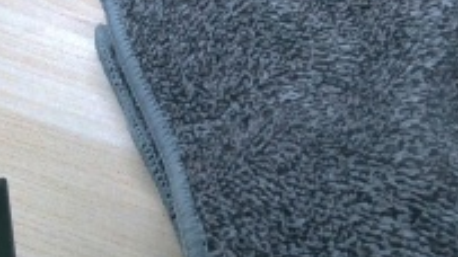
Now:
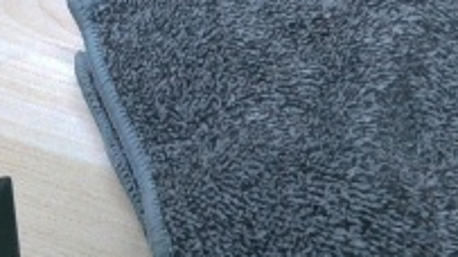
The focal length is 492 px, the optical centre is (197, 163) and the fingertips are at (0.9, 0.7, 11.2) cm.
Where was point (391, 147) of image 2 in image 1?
[439, 130]
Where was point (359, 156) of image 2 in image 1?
[407, 139]
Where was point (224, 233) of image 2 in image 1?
[260, 220]
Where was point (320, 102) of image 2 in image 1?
[361, 80]
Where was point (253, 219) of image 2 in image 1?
[291, 206]
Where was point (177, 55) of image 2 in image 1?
[205, 28]
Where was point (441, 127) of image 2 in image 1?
out of view
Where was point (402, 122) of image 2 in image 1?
[449, 103]
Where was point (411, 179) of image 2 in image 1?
out of view
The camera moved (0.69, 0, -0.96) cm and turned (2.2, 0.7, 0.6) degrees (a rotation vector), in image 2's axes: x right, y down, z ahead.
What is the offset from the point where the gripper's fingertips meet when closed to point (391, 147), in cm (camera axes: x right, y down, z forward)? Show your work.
In image 1: (439, 130)
Lens distortion: small
With the camera's turn undone = (439, 130) rotated by (-2.2, -0.7, -0.6) degrees = (431, 147)
Parallax in x = 431 - 391 = 40 px
Pixels from centre = 431 - 197 = 234 px
Depth = (focal length × move right - pixels from centre × move ahead) / parallax = (492 × 0.69 - 234 × (-0.96)) / 40 = (339.48 - (-224.64)) / 40 = 564.12 / 40 = 14.1 cm
Right of the camera = (x - centre x) × depth / focal length = (391 - 197) × 14.1 / 492 = 5.6 cm
Down from the camera = (y - centre y) × depth / focal length = (147 - 163) × 14.1 / 492 = -0.5 cm
Offset = (right, down, depth) - fingertips = (5.6, -0.5, 14.1) - (0.9, 0.7, 11.2) = (4.7, -1.2, 2.9) cm
Is that point where the fingertips would close? no
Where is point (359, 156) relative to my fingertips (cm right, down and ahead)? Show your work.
In image 1: (407, 139)
Lens distortion: small
With the camera's turn undone = (407, 139) rotated by (-2.2, -0.7, -0.6) degrees = (400, 156)
Parallax in x = 400 - 359 = 41 px
Pixels from centre = 400 - 197 = 203 px
Depth = (focal length × move right - pixels from centre × move ahead) / parallax = (492 × 0.69 - 203 × (-0.96)) / 41 = (339.48 - (-194.88)) / 41 = 534.36 / 41 = 13.0 cm
Right of the camera = (x - centre x) × depth / focal length = (359 - 197) × 13.0 / 492 = 4.3 cm
Down from the camera = (y - centre y) × depth / focal length = (156 - 163) × 13.0 / 492 = -0.2 cm
Offset = (right, down, depth) - fingertips = (4.3, -0.2, 13.0) - (0.9, 0.7, 11.2) = (3.4, -0.9, 1.8) cm
Is that point where the fingertips would close? no
